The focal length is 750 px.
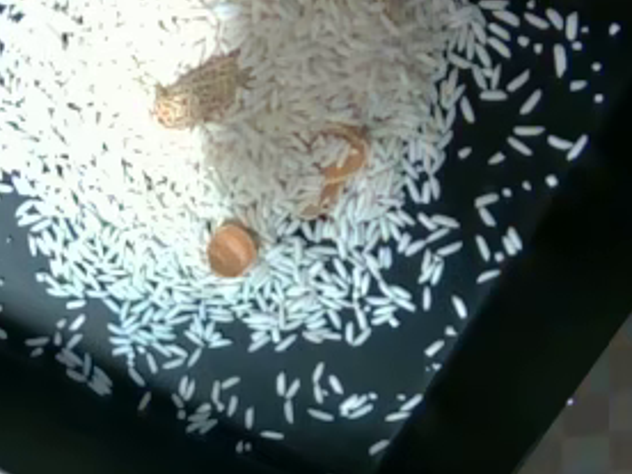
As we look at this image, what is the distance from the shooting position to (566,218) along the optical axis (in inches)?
7.76

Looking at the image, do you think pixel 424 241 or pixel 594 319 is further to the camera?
pixel 424 241

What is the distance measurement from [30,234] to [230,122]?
0.060 meters

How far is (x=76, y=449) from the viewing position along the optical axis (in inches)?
7.03

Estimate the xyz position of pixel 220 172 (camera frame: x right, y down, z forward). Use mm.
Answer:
(-24, -16, 187)

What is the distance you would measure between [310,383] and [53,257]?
78 millimetres

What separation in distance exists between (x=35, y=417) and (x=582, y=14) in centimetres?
16.6

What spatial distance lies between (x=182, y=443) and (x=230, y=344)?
0.104ft

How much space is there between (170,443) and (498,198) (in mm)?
108

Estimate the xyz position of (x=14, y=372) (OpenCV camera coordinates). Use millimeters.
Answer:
(-83, 37, 192)

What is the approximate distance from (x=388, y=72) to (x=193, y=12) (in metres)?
0.048

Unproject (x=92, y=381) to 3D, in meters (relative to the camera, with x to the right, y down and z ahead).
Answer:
(-0.062, 0.040, 0.200)

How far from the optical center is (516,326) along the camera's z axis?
0.644ft

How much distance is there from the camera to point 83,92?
18.0 centimetres

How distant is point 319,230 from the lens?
0.639 feet

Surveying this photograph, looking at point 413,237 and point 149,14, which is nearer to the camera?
point 149,14

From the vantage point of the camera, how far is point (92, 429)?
18.9 centimetres

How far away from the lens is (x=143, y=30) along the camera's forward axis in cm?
17.7

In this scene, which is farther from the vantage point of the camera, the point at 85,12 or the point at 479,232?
the point at 479,232

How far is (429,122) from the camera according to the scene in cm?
19.2

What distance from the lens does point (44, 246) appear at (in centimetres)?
19.0
